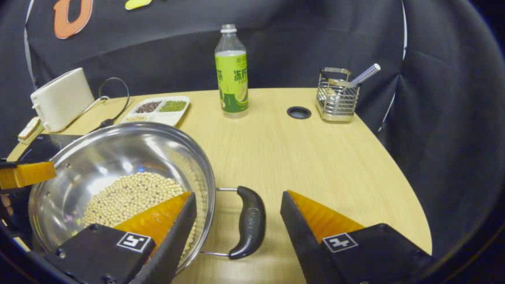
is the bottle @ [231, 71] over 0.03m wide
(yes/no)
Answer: Yes.
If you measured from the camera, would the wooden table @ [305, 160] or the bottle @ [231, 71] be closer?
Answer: That's the wooden table.
